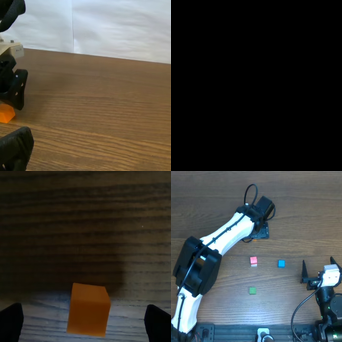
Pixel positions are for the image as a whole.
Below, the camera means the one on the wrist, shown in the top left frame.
Is the point at 80,116 or the white wall at pixel 159,26 the nearer one? Return JSON. Answer: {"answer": "point at 80,116"}
The orange cube at pixel 3,114 — depth? I need it in millimeters. Return JSON. Answer: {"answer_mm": 337}
Looking at this photo, what's the depth of the point at 126,135? I need it in millimeters. Return JSON. Answer: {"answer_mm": 304}
Guess how far the point at 36,113 is from the lens. I need it in millimeters. Return JSON. Answer: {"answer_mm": 367}
Roughly how far is the point at 63,91 from the white wall at pixel 159,26 in the actual scene? I need it in millimeters. Return JSON. Answer: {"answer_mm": 379}
How far is the point at 4,49 from where the picture was taken? I need it in millimeters. Return JSON. Answer: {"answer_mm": 300}
